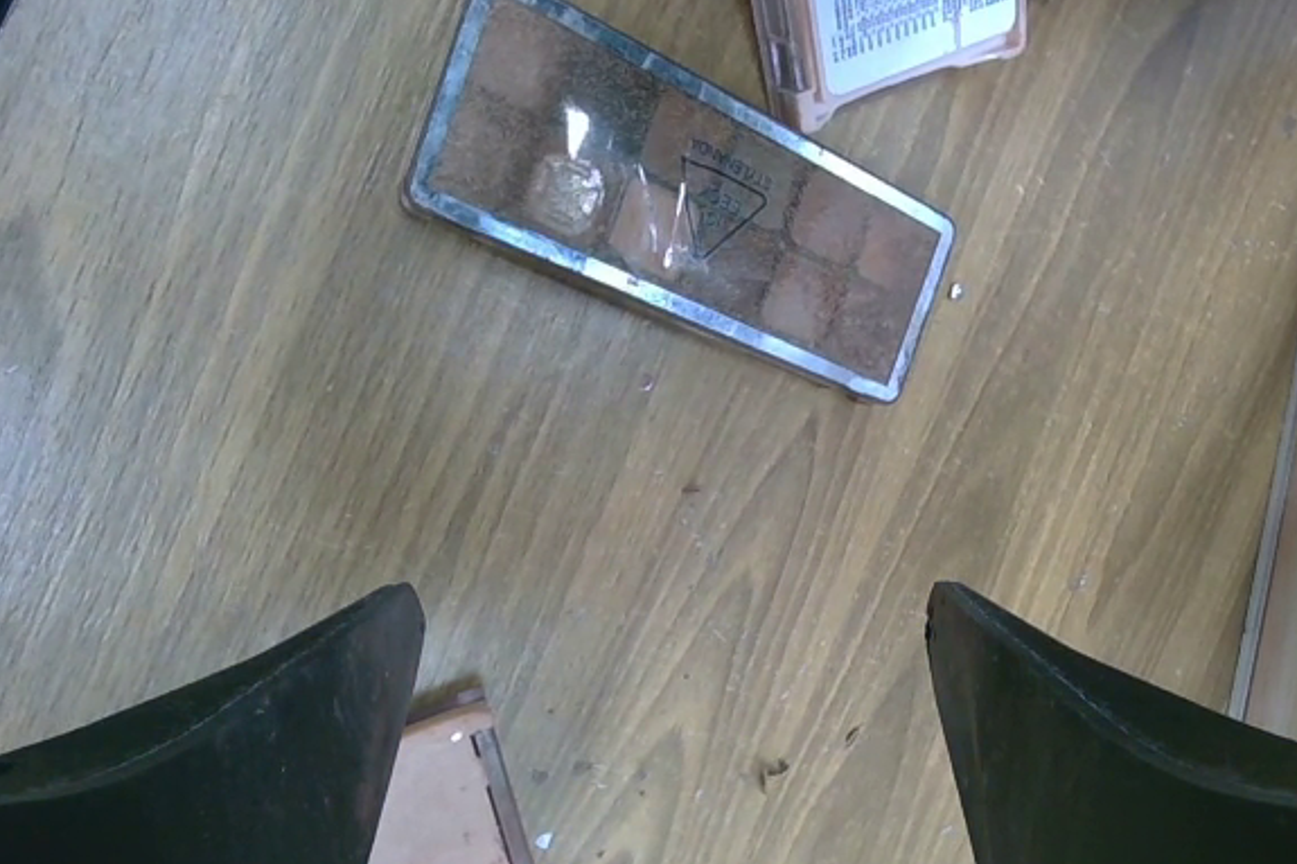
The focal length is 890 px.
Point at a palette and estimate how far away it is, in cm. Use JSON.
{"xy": [576, 150], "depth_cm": 19.0}
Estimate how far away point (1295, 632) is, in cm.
30.8
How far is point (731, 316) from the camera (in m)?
0.211
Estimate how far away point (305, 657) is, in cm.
10.9
